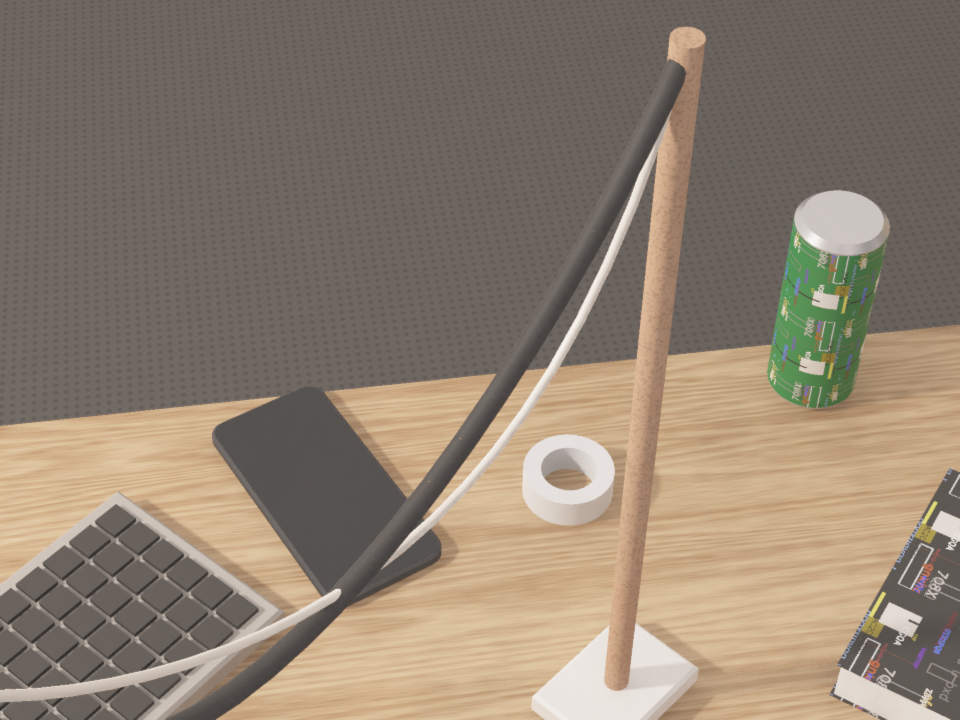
In this image, the depth of the phone at pixel [319, 488] is roughly 106 cm.
In this image, the depth of the can at pixel [826, 298] is roughly 105 cm.
In this image, the depth of pixel [181, 542] is roughly 102 cm.
